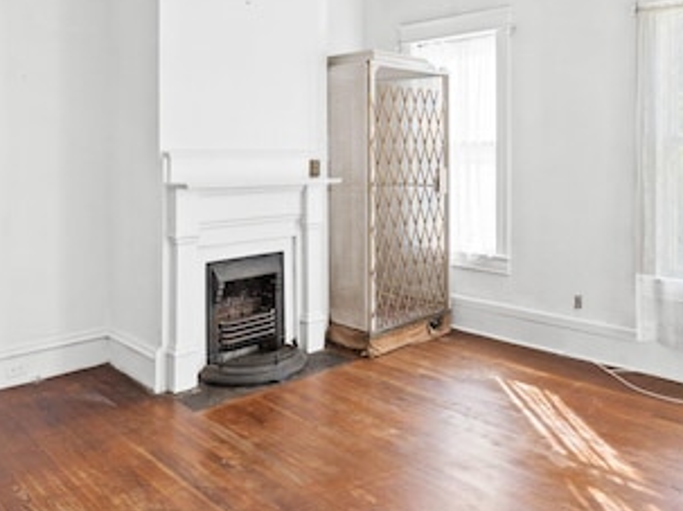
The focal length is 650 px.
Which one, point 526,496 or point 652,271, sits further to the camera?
point 652,271

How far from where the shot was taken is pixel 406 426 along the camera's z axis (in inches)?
134

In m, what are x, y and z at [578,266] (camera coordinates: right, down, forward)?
(1.60, 0.06, 4.42)

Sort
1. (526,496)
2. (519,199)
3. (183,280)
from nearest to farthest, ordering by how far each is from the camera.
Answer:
(526,496), (183,280), (519,199)

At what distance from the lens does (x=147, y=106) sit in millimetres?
3757

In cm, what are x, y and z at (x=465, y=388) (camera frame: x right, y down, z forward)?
(73, 76, 394)

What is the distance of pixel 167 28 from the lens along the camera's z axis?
144 inches

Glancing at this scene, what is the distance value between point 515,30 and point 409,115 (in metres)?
0.98

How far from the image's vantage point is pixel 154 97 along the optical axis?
145 inches

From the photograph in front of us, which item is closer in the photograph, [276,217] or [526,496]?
[526,496]

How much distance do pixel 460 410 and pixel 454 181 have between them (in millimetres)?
2099

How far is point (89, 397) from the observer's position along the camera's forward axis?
3811 millimetres

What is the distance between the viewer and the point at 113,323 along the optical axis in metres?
4.31

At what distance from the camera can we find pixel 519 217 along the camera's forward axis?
471 cm

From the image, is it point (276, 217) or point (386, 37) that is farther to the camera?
point (386, 37)

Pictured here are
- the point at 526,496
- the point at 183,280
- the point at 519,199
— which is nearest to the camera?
the point at 526,496

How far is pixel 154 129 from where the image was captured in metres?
3.71

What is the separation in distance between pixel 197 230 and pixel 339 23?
8.31 feet

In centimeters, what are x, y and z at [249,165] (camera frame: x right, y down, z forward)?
(-58, -58, 411)

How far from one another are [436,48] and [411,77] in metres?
0.45

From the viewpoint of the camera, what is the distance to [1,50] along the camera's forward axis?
3.72 meters

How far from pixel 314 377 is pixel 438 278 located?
55.6 inches

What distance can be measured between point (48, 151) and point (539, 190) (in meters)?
3.24
